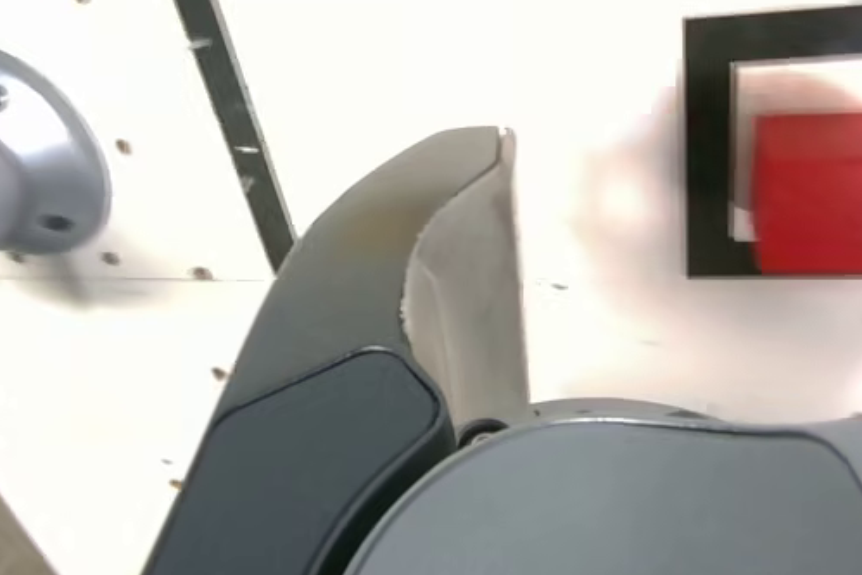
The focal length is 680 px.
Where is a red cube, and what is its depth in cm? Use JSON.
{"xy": [830, 171], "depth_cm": 20.0}
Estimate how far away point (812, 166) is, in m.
0.201
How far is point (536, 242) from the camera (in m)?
0.282
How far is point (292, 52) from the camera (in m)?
0.261
